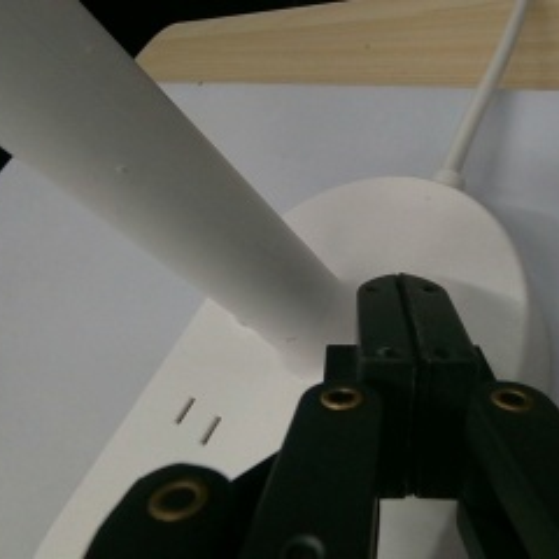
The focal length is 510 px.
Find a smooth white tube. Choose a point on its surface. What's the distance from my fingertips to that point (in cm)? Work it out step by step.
Where the fingertips would meet: pixel (386, 308), depth ≈ 11.2 cm
Smooth white tube: pixel (19, 64), depth ≈ 6.2 cm
Ahead = object depth − fingertip depth = 6.2 − 11.2 = -5.0 cm
Right of the fingertips ≈ -4.9 cm
Down from the fingertips ≈ -3.3 cm
Total distance = √(ahead² + right² + down²) = √((-5.0)² + (-4.9)² + (-3.3)²) = 7.7 cm
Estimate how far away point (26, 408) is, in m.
0.232
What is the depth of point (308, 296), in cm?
10.9
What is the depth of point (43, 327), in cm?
26.2
